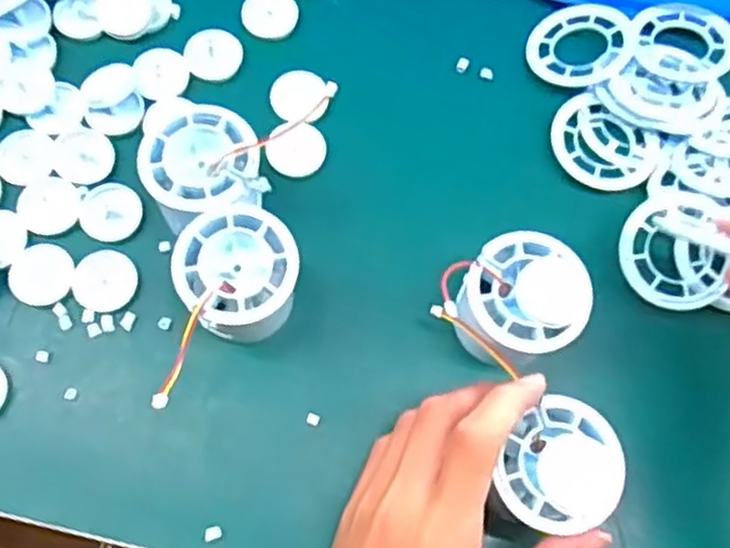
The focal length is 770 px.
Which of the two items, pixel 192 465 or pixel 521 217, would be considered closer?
pixel 192 465

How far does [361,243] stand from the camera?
1.328ft

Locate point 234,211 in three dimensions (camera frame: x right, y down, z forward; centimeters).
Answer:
(-6.0, -2.9, 35.2)

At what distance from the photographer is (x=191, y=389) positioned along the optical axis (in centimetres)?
38.2

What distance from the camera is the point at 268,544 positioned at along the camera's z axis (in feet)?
1.158

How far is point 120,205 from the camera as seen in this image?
15.70 inches

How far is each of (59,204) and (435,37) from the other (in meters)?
0.230

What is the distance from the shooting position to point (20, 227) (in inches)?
15.35

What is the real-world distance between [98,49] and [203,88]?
6.3 centimetres

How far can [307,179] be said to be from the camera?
41.2 cm

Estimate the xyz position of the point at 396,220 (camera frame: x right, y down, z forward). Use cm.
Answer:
(1.7, -2.9, 41.0)

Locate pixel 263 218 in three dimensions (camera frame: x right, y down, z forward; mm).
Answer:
(-47, -26, 352)

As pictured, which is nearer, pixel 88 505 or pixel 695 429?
pixel 88 505

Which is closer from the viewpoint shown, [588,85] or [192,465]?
[192,465]

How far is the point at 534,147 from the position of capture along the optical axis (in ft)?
1.392

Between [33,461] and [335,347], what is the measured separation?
15.4 centimetres

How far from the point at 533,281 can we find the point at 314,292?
4.36 inches

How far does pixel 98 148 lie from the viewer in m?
0.404

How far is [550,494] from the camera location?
325mm

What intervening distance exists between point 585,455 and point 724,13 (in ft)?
0.902

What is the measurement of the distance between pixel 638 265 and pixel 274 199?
0.620ft
